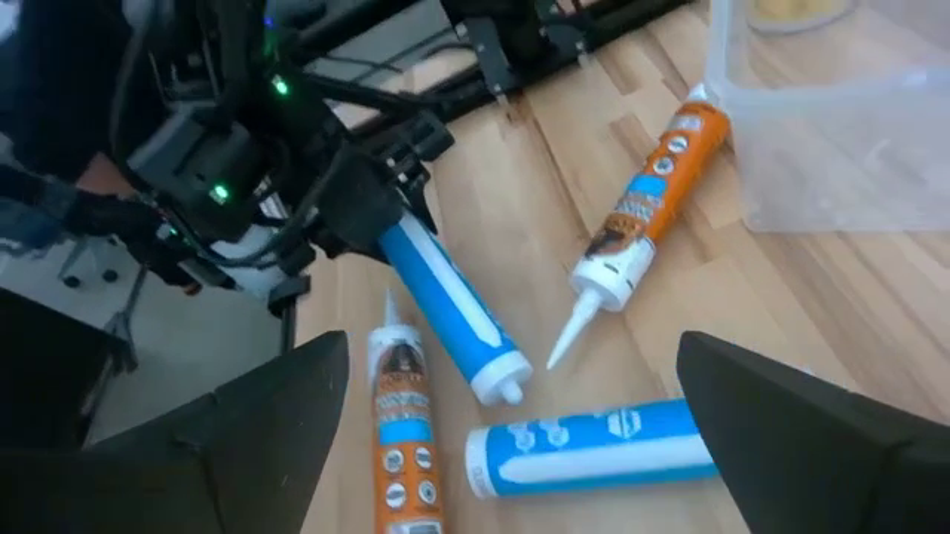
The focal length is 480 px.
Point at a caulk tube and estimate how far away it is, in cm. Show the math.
Location: (612, 267)
Endpoints: (609, 217), (656, 246)
Apparent size = sqrt((656 - 609)^2 + (246 - 217)^2) = 55 px
Actual size: about 4.2 cm
Distance from the camera = focal length * actual size / apparent size = 480 * 4.2 / 55 = 36.7 cm
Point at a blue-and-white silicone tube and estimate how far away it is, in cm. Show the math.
Location: (493, 364)
Endpoints: (433, 329), (477, 296)
Apparent size = sqrt((477 - 433)^2 + (329 - 296)^2) = 55 px
Actual size: about 4.1 cm
Distance from the camera = focal length * actual size / apparent size = 480 * 4.1 / 55 = 35.8 cm
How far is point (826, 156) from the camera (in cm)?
28.6
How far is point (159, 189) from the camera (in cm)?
29.2
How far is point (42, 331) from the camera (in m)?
1.892
